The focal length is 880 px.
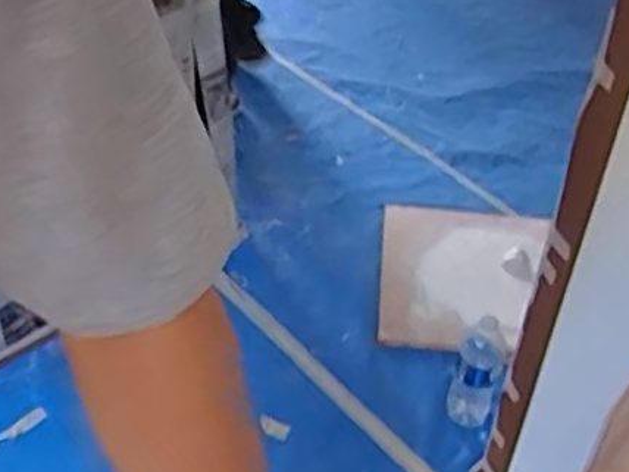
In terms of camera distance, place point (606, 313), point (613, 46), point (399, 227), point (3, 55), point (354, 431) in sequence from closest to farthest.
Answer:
1. point (3, 55)
2. point (613, 46)
3. point (606, 313)
4. point (354, 431)
5. point (399, 227)

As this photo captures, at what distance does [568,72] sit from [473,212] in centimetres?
86.9

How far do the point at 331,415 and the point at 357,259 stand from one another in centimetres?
46.3

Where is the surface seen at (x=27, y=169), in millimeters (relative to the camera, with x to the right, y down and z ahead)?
(-105, -24, 334)

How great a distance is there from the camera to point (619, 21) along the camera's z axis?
969 mm

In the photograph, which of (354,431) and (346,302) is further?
(346,302)

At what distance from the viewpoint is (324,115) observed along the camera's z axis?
8.406 ft

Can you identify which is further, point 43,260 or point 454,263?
point 454,263

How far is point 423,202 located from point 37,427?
1.049 meters

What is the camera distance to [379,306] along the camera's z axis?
6.217 ft

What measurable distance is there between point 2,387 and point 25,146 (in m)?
1.471

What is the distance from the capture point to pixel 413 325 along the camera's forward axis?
184.1 cm

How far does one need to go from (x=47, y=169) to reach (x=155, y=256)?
0.245ft

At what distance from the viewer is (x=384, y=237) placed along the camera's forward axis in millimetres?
2108

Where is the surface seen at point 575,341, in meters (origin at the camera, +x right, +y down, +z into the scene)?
(0.388, 0.158, 1.285)

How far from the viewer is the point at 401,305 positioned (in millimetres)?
1893

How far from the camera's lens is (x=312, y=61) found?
2736 mm

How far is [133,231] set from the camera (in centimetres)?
38.2

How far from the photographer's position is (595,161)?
3.635 ft

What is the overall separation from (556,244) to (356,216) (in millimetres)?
1054

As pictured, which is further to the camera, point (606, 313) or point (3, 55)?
point (606, 313)

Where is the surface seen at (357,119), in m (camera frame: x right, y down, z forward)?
(0.125, -0.331, 2.522)

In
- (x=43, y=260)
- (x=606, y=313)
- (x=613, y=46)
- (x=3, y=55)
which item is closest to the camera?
(x=3, y=55)
